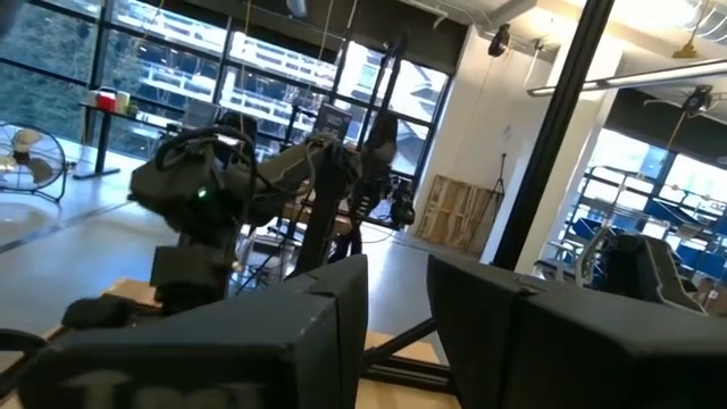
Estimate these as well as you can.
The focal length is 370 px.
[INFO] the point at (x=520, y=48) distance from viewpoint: 4.653 m.
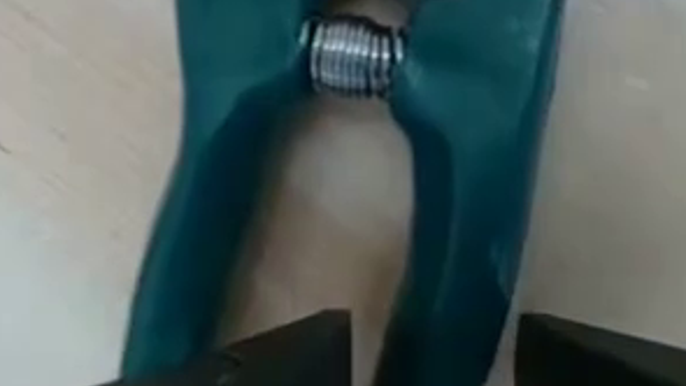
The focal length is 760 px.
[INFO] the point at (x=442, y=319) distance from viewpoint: 0.097 m.
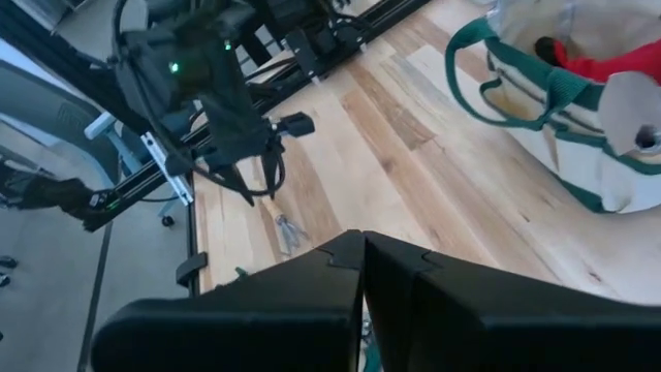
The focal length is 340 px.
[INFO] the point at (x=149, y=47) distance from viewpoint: 0.300 m.
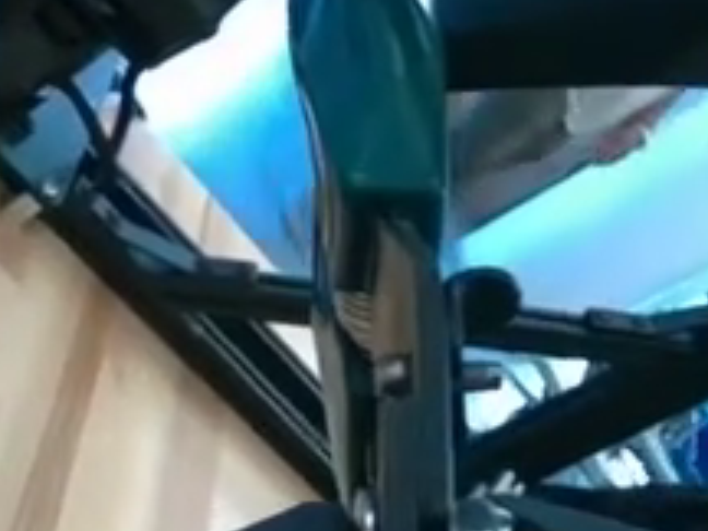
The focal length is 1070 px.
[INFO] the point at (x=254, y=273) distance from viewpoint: 0.589 m.
